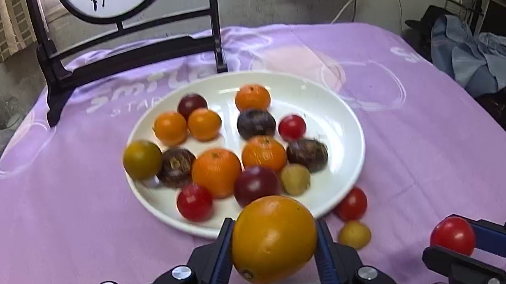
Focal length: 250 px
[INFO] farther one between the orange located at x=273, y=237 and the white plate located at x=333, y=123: the white plate
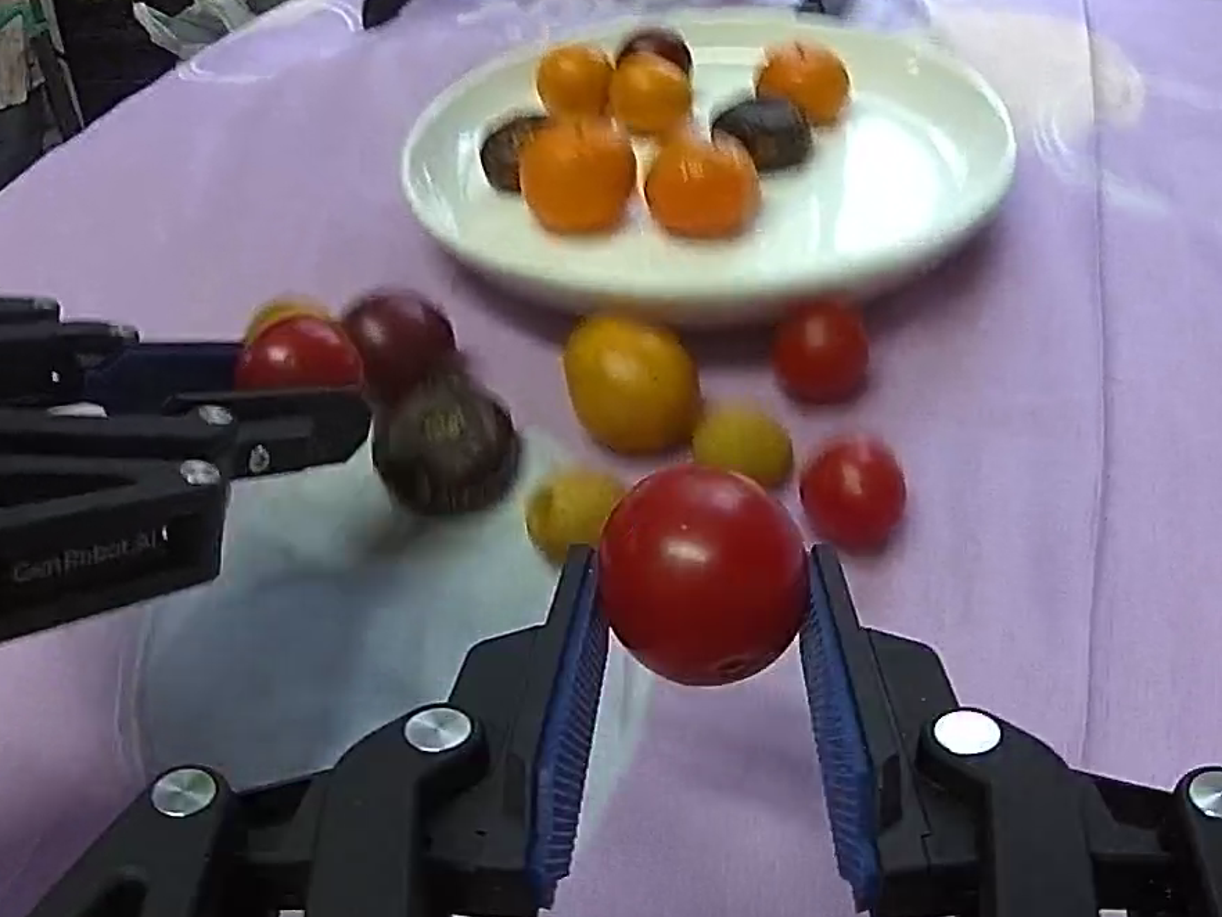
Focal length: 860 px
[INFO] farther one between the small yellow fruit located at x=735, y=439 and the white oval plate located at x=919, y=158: the white oval plate
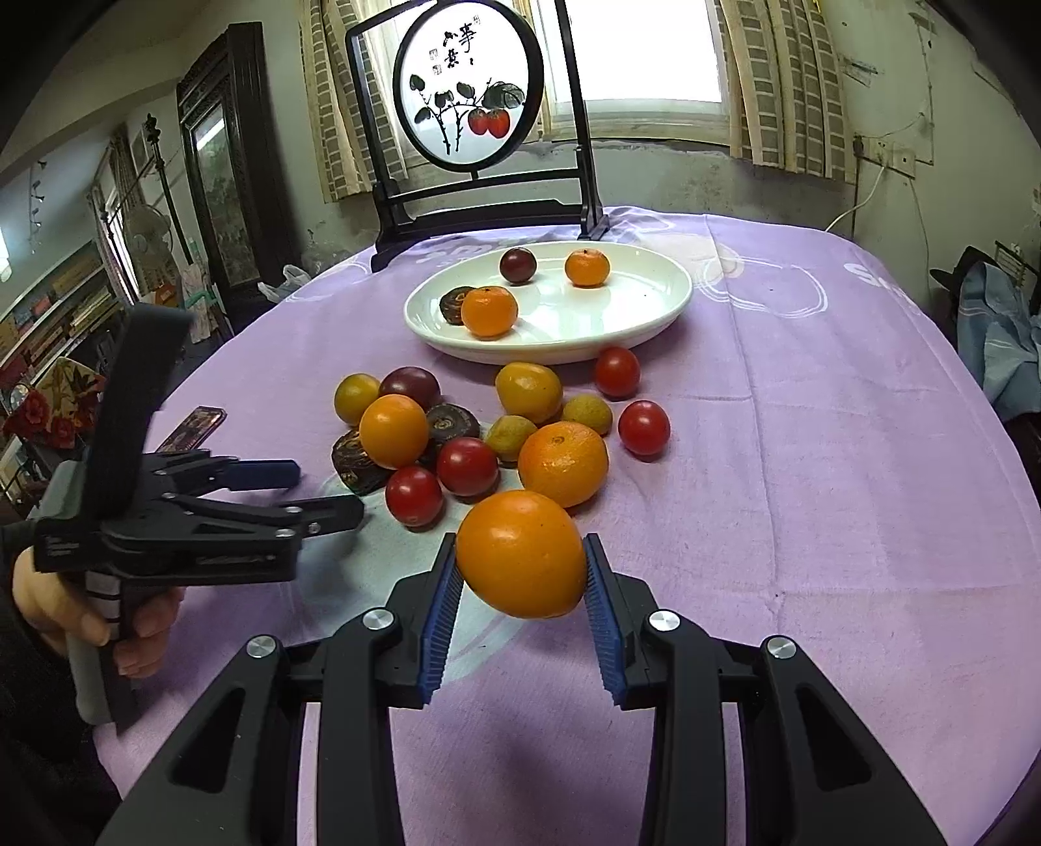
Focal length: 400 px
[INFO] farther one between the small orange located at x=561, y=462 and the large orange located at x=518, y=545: the small orange
